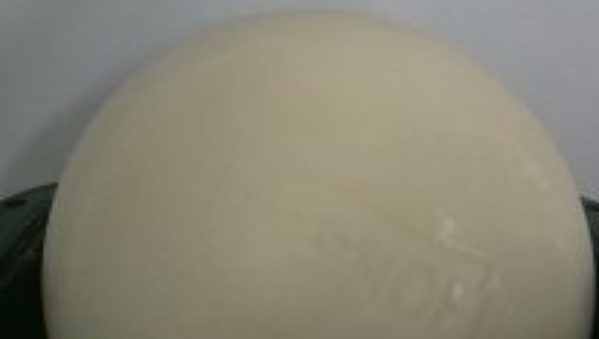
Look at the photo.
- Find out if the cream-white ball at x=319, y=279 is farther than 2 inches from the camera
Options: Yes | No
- Yes
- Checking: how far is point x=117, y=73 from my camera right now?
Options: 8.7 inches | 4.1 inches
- 4.1 inches
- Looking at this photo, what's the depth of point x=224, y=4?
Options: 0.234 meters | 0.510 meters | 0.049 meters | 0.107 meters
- 0.107 meters
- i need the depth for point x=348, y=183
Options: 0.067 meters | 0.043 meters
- 0.067 meters
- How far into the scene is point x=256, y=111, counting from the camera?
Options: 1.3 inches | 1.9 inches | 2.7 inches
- 2.7 inches
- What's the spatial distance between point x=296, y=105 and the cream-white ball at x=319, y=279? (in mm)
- 19 millimeters.
